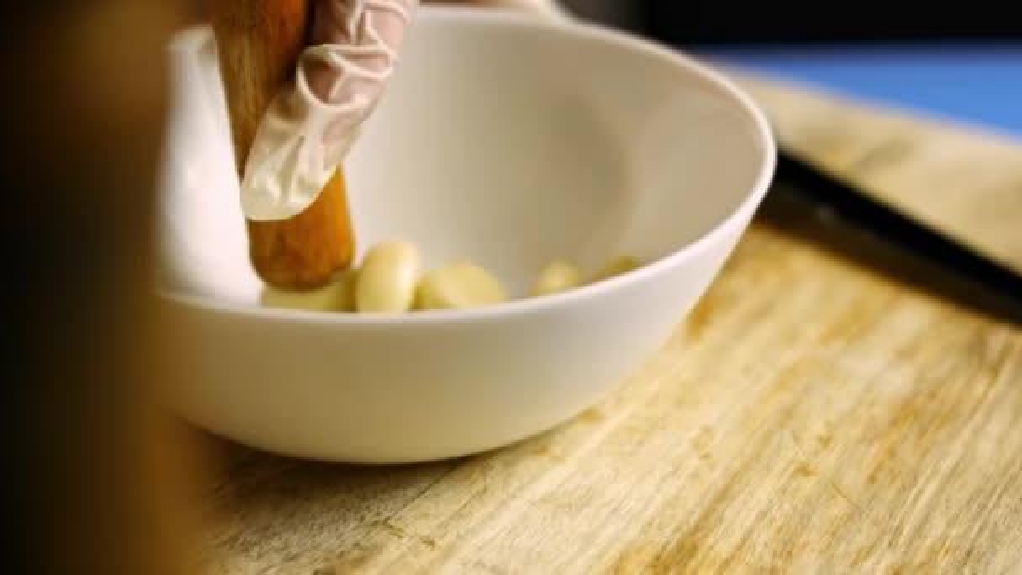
How far is the peeled garlic clove at (315,296) from where the picture was taken?
A) 15.8 centimeters
B) 9.3 centimeters
C) 45.5 centimeters
D) 26.8 centimeters

C

